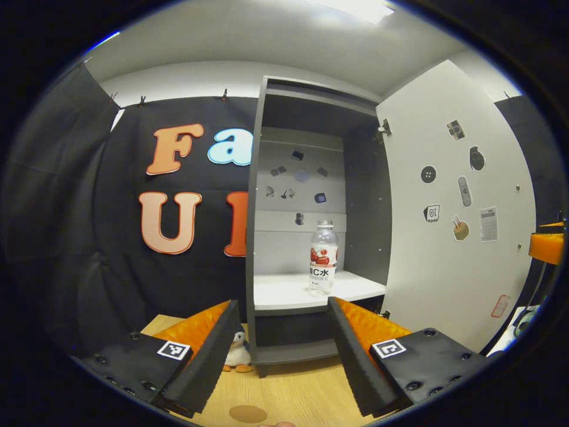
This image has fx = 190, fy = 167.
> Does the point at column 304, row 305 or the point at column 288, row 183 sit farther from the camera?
The point at column 288, row 183.
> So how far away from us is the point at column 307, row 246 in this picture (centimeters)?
67.7 cm.
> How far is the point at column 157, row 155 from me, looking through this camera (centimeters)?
76.6 cm.
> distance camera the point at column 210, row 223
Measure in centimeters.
76.7 cm.
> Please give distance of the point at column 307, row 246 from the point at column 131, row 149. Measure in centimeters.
108.1 cm.
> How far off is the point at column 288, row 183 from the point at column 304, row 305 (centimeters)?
49.0 cm.
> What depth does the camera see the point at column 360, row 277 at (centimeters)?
56.4 cm.
